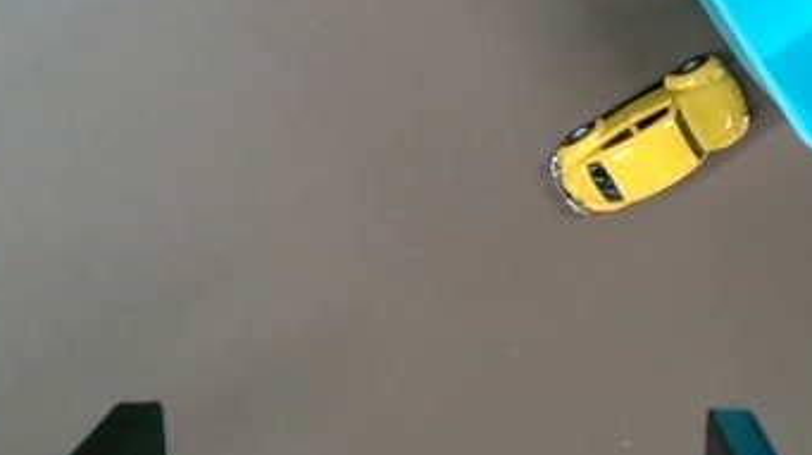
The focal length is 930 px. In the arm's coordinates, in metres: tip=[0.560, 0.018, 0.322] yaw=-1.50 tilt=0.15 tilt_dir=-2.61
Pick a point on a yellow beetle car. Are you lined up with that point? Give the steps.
Yellow beetle car: pixel (651, 139)
Going straight down, the gripper lands at: (436, 54)
Error right in the image ≈ 0.108 m
Error up in the image ≈ -0.041 m
Image right, in the arm's axes = (cos(yaw), sin(yaw)) = (cos(-1.50), sin(-1.50)) = (0.071, -0.997)
Image up, in the arm's axes = (-sin(yaw), cos(yaw)) = (0.997, 0.071)
Move = error right × image right + error up × image up = 0.108 × (0.071, -0.997) + (-0.041) × (0.997, 0.071) = (-0.033, -0.111) m
Goal = tip + move = (0.560, 0.018) + (-0.033, -0.111) = (0.527, -0.093) m
Length of the move = √((-0.033)² + (-0.111)²) = 0.116 m
Lined up (within 0.02 m)? 0.116 ≥ 0.02, so no
